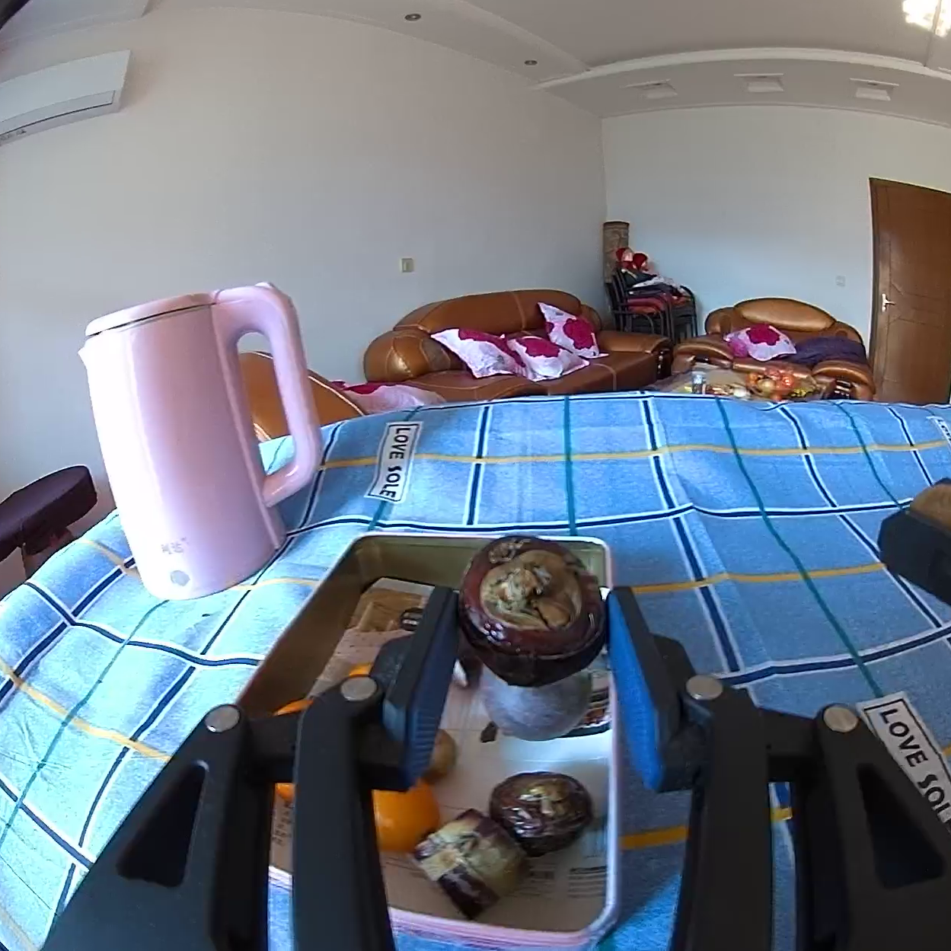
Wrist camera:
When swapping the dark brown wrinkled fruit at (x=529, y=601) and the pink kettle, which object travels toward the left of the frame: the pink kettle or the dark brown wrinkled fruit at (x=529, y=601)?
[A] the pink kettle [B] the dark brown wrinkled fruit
B

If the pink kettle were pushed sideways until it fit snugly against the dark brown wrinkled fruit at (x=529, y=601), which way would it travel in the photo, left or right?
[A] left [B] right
B

